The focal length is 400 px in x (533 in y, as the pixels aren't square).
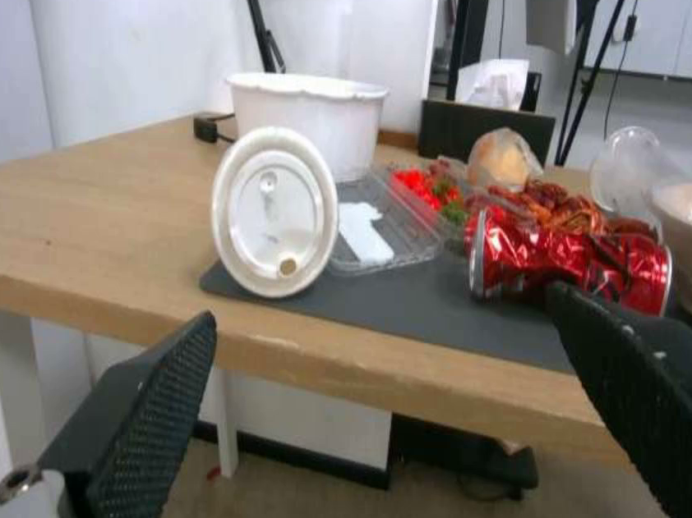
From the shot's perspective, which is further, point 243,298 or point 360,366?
point 243,298

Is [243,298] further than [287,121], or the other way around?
[287,121]

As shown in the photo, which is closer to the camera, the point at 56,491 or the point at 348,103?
the point at 56,491

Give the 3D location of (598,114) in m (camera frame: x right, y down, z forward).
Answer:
(1.659, -0.708, 2.628)

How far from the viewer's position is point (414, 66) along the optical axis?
74.4cm

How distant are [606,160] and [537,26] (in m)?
1.057

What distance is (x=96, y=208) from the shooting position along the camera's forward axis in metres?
0.382

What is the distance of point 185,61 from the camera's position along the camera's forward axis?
865 millimetres

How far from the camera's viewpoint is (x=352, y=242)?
364mm

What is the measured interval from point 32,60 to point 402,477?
1.182 m

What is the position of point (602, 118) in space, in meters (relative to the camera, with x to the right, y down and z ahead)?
(1.688, -0.689, 2.631)

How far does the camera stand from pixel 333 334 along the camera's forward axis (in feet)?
0.827

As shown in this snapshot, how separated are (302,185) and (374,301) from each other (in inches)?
3.17

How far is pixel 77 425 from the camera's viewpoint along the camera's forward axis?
74 mm

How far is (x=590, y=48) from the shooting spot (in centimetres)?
226.6

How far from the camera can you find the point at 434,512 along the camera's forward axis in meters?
1.046

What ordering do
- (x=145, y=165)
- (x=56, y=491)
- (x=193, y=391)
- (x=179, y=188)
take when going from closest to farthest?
(x=56, y=491) < (x=193, y=391) < (x=179, y=188) < (x=145, y=165)

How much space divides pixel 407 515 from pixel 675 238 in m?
0.910

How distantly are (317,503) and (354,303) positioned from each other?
0.879 meters

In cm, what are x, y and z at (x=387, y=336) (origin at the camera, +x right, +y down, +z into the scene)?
(2.7, 3.8, 25.5)

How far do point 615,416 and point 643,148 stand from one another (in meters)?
0.515

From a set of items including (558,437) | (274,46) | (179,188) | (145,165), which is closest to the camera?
(558,437)

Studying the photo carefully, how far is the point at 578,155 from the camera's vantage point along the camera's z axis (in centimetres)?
270.5
